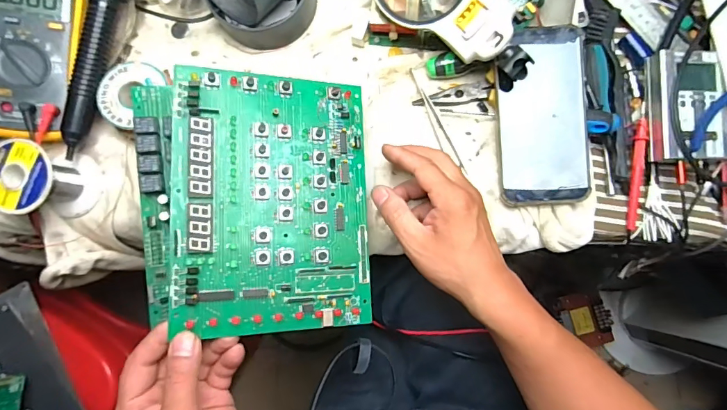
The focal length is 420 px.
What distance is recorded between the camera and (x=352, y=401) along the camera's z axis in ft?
1.621

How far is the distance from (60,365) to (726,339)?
104.1cm

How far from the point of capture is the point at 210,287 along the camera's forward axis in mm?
328

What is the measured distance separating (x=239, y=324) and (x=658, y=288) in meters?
0.883

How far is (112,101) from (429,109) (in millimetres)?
308

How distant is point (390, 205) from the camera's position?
0.354m

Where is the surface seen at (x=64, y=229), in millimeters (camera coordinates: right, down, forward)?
(-299, 25, 431)

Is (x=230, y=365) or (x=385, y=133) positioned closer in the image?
(x=230, y=365)

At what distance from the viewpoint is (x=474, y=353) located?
1.392ft

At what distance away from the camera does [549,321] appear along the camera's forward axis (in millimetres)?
334

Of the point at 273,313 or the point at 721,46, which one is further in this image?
the point at 721,46

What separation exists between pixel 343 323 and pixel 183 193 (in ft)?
0.550

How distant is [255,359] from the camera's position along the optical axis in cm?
103.2

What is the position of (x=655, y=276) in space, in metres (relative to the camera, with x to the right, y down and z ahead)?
(0.592, 0.145, 0.815)

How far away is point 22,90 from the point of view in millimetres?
409

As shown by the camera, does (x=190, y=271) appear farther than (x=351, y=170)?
No

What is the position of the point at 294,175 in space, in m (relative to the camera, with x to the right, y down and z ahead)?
(-0.059, -0.025, 0.364)

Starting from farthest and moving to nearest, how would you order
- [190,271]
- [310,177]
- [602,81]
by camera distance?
[602,81]
[310,177]
[190,271]

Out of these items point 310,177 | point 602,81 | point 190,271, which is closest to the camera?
point 190,271

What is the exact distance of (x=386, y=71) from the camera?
0.424 m

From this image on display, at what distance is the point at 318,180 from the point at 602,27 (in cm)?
32.8

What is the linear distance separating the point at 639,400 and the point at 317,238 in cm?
29.1

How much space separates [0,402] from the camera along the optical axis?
50.3 centimetres
